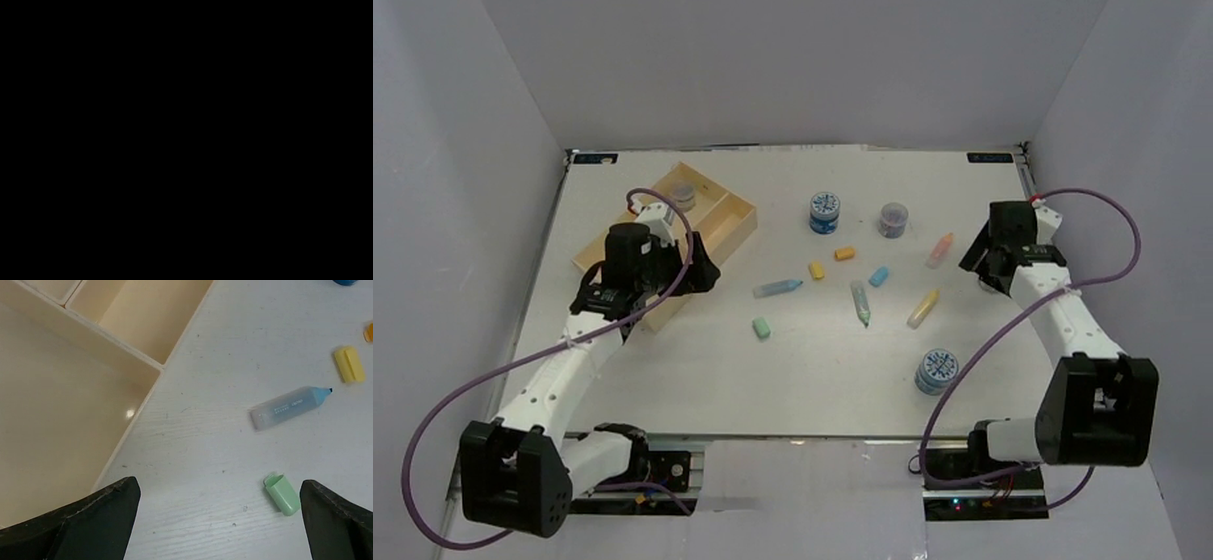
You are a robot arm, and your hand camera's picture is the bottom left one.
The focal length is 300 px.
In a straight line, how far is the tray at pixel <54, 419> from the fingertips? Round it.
Approx. 18 centimeters
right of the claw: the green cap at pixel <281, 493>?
Yes
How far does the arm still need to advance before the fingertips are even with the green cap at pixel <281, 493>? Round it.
Approx. 8 centimeters
